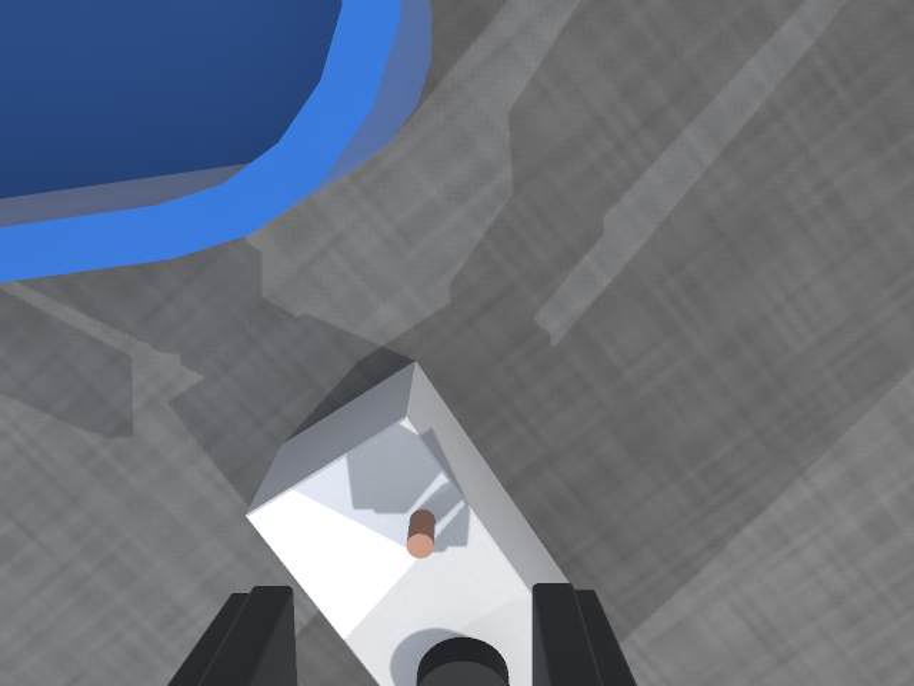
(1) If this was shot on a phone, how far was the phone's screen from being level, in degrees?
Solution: 16°
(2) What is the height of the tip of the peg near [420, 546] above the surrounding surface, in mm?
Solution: 11 mm
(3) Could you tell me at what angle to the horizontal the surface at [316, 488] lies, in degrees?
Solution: 0°
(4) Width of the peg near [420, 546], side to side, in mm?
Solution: 6 mm
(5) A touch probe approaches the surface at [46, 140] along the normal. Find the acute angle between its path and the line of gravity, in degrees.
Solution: 0°
